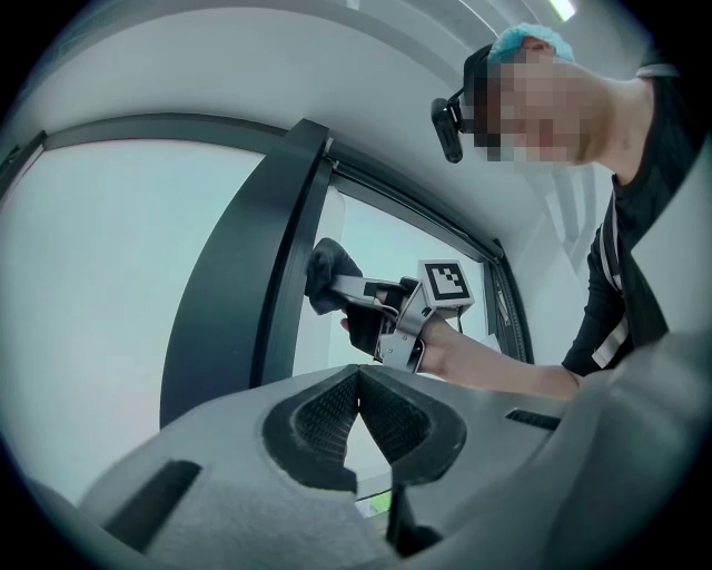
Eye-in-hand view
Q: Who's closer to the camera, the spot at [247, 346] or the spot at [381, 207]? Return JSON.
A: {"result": "spot at [247, 346]"}
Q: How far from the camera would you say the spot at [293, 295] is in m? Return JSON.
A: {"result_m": 0.193}
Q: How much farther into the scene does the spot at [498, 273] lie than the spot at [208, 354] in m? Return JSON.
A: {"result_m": 0.495}
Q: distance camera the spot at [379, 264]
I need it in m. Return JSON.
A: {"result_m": 0.443}
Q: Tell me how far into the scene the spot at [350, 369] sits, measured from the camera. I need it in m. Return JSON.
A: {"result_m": 0.098}
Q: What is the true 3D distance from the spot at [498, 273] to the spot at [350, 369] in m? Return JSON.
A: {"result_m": 0.827}
